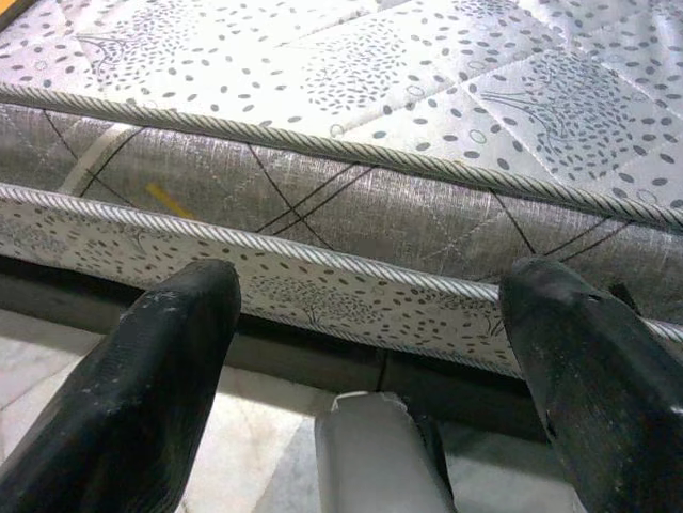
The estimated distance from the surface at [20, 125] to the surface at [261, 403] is 41.3 centimeters.
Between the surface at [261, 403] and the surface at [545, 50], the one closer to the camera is the surface at [545, 50].
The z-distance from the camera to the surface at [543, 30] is 29.7 centimeters.
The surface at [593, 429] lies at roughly 6.5 centimeters from the camera.
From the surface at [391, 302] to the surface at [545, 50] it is 19.9 centimeters.
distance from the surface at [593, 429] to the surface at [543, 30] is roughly 31.2 centimeters
